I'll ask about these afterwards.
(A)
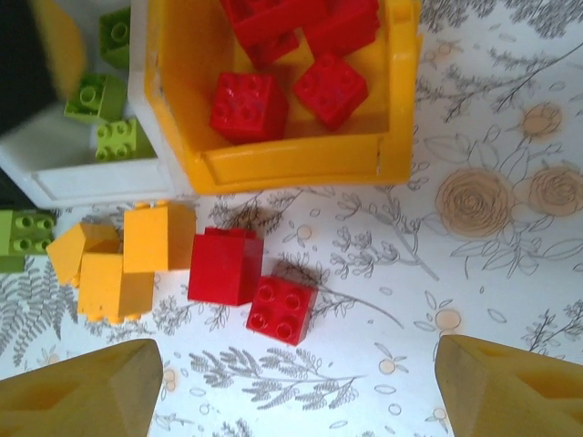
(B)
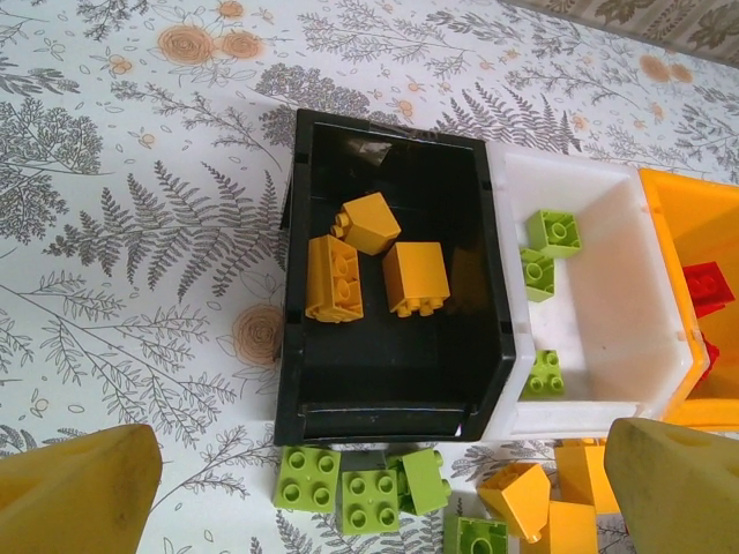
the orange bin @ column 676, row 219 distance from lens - 36.8 cm.
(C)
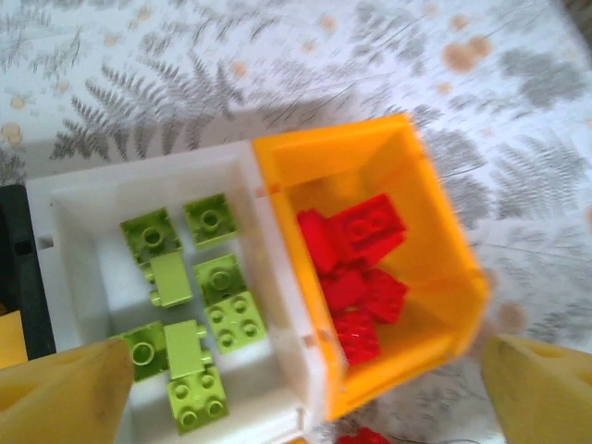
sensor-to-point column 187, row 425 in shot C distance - 21.5 cm.
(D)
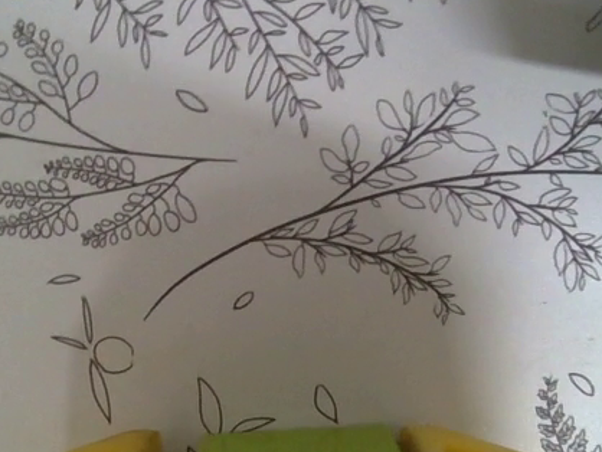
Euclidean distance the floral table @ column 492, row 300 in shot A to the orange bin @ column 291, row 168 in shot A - 12.7 cm.
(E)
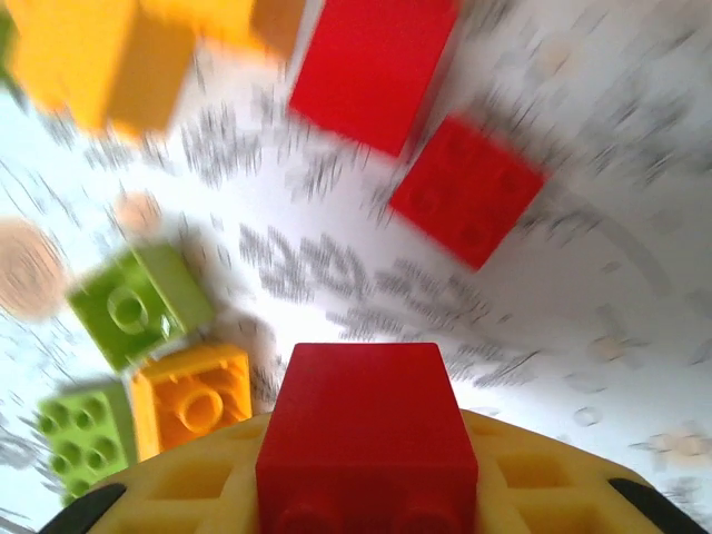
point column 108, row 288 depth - 14.4 cm.
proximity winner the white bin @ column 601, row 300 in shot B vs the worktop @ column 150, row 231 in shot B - The worktop.
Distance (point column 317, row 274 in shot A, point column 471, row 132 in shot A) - 12.0 cm.
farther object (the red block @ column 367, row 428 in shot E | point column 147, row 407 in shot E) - Point column 147, row 407 in shot E.
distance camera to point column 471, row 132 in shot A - 19.9 cm.
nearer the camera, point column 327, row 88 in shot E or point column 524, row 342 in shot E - Point column 327, row 88 in shot E.
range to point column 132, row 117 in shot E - 13.1 cm.
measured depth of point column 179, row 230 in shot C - 26.8 cm.
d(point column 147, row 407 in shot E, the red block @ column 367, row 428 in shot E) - 8.8 cm.
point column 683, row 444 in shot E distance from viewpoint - 13.4 cm.
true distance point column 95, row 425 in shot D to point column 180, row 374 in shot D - 1.7 cm.
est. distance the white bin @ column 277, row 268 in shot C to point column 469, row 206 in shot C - 23.2 cm.
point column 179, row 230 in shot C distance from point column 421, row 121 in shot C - 25.7 cm.
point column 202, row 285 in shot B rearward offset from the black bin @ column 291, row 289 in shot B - 6.7 cm.
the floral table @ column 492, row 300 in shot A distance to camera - 18.7 cm.
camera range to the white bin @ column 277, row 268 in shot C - 20.3 cm.
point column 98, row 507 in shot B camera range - 7.5 cm.
